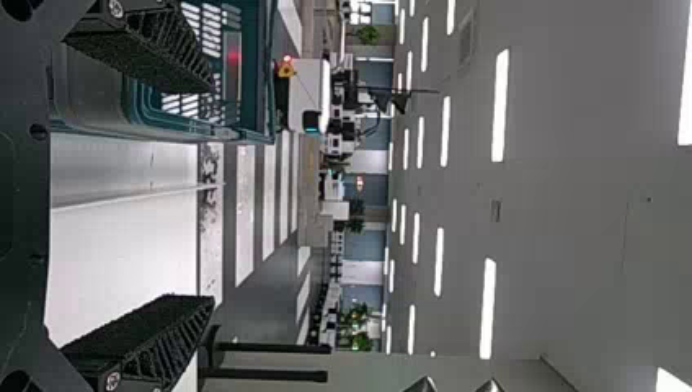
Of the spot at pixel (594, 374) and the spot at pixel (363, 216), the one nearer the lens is the spot at pixel (594, 374).
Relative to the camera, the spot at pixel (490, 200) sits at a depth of 4.29 m.
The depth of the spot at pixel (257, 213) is 3.77 m.
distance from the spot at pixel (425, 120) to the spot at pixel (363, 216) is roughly 5.38 m
